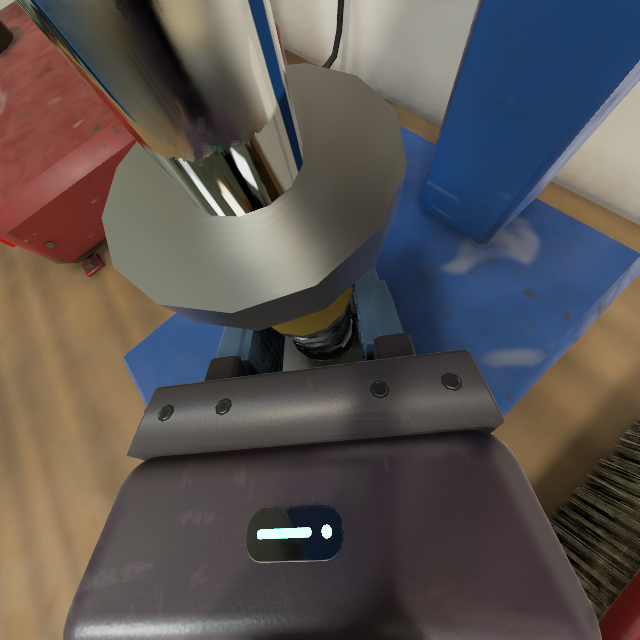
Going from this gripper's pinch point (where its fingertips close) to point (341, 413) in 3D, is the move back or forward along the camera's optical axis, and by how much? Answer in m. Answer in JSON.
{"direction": "back", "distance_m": 0.071}

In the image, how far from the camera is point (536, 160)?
10.9cm

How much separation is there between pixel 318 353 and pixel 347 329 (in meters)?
0.023

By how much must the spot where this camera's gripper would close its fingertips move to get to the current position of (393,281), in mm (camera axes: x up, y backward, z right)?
(12, -41, 57)

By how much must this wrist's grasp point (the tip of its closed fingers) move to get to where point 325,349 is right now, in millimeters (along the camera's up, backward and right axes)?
(-33, -2, 7)

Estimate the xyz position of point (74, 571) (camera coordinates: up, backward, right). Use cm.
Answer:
(-22.3, -21.0, -21.8)

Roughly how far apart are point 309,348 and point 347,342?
0.089ft

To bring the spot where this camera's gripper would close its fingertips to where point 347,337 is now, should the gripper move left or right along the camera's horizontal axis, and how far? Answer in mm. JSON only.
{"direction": "right", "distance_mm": 20}

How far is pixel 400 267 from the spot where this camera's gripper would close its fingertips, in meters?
0.080

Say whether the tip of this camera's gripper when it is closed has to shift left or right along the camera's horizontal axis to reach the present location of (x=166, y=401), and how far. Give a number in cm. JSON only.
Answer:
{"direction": "left", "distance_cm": 4.3}

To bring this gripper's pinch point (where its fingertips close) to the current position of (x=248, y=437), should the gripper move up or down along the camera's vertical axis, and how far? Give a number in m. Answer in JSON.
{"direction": "down", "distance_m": 0.046}

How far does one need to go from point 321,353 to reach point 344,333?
26mm

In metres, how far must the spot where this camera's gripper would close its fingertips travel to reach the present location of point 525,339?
0.134

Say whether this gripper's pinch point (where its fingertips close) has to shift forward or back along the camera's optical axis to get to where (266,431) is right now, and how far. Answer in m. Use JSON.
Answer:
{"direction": "back", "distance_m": 0.070}

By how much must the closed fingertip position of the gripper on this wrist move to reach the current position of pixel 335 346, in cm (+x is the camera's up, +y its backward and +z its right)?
(-3.1, -0.2, 1.2)

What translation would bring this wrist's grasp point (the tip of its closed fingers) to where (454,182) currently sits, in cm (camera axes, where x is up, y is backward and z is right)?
(7.0, -1.8, 8.7)

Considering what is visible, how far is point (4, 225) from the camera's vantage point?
25.1cm

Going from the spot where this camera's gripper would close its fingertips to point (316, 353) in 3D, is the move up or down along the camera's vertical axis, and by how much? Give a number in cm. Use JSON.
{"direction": "down", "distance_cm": 3.5}

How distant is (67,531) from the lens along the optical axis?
22.2 cm

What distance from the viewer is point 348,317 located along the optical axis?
117 millimetres
